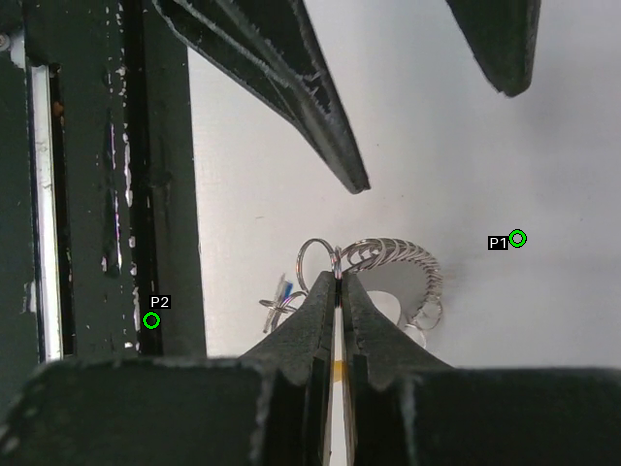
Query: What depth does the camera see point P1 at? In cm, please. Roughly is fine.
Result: Point P1 sits about 27 cm away.
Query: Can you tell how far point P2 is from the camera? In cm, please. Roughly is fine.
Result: I'd estimate 28 cm.
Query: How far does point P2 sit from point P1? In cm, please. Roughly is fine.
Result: My estimate is 25 cm.
